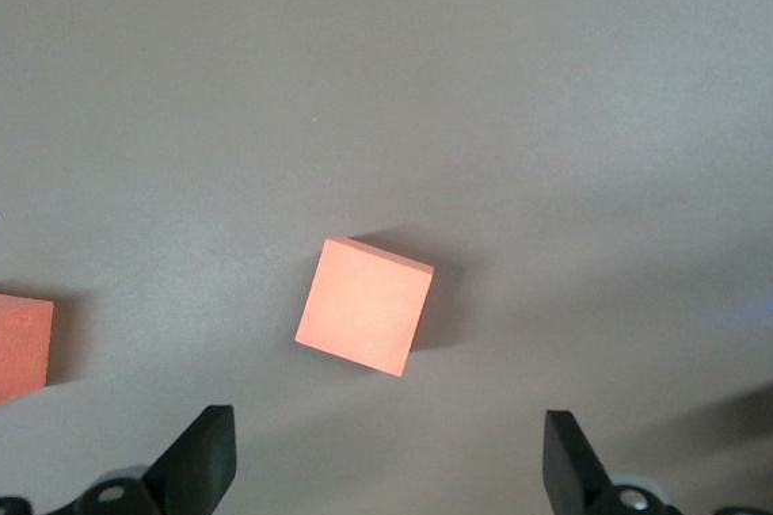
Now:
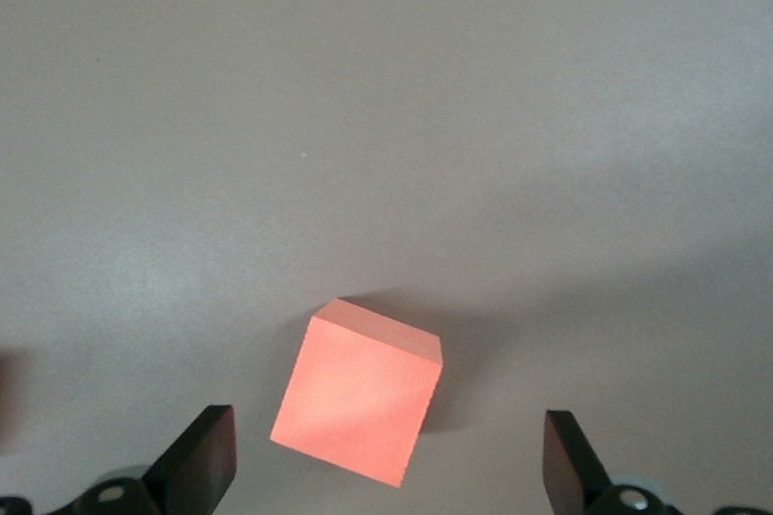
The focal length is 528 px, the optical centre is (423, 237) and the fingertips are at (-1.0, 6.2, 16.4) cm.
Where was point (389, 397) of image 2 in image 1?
[389, 308]
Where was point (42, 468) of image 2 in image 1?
[108, 390]
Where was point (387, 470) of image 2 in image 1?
[390, 363]
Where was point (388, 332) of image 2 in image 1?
[388, 262]
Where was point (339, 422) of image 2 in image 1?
[350, 325]
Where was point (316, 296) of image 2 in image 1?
[329, 236]
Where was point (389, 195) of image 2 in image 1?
[388, 152]
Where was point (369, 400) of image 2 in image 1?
[373, 311]
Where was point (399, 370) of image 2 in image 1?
[398, 289]
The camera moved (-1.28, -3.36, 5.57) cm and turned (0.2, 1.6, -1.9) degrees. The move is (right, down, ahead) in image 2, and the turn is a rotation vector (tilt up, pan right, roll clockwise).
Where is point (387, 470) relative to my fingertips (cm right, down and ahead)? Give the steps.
Same point in image 1: (390, 363)
Lens distortion: small
Corrected for the turn = (390, 363) rotated by (-0.2, -1.6, 1.9) degrees = (371, 364)
Disparity in y = 364 − 470 = -106 px
Pixels from centre = 364 − 237 = 127 px
Depth = (focal length × move down − pixels from centre × move ahead) ÷ disparity = (528 × (-3.36) − 127 × 5.57) ÷ (-106) = (-1774.08 − 707.39) ÷ (-106) = -2481.47 ÷ (-106) = 23.4 cm
Right of the camera = (x − centre x) × depth ÷ focal length = (387 − 423) × 23.4 ÷ 528 = -1.6 cm
Down from the camera = (y − centre y) × depth ÷ focal length = (470 − 237) × 23.4 ÷ 528 = 10.3 cm
From the fingertips = (right, down, depth) − fingertips = (-1.6, 10.3, 23.4) − (-1.0, 6.2, 16.4) = (-0.6, 4.1, 7.0) cm
Between the fingers? no
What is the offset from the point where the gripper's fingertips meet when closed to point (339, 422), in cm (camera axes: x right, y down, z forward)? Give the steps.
Same point in image 1: (350, 325)
Lens distortion: small
Corrected for the turn = (350, 325) rotated by (-0.2, -1.6, 1.9) degrees = (332, 325)
Disparity in y = 325 − 422 = -97 px
Pixels from centre = 325 − 237 = 88 px
Depth = (focal length × move down − pixels from centre × move ahead) ÷ disparity = (528 × (-3.36) − 88 × 5.57) ÷ (-97) = (-1774.08 − 490.16) ÷ (-97) = -2264.24 ÷ (-97) = 23.3 cm
Right of the camera = (x − centre x) × depth ÷ focal length = (339 − 423) × 23.3 ÷ 528 = -3.7 cm
Down from the camera = (y − centre y) × depth ÷ focal length = (422 − 237) × 23.3 ÷ 528 = 8.2 cm
From the fingertips = (right, down, depth) − fingertips = (-3.7, 8.2, 23.3) − (-1.0, 6.2, 16.4) = (-2.7, 2.0, 6.9) cm
Between the fingers? no
